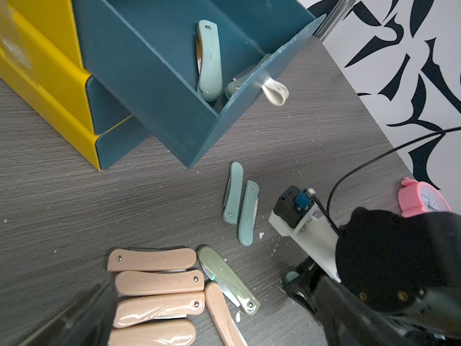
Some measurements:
(1) How far to the left or right of where the gripper is pointing is the peach knives?
Solution: Left: 70 millimetres.
(2) What is the current distance between the fingertips and the olive knife?
Solution: Around 192 millimetres.
(3) how much further forward from fingertips to the peach knives
Solution: Around 118 millimetres.
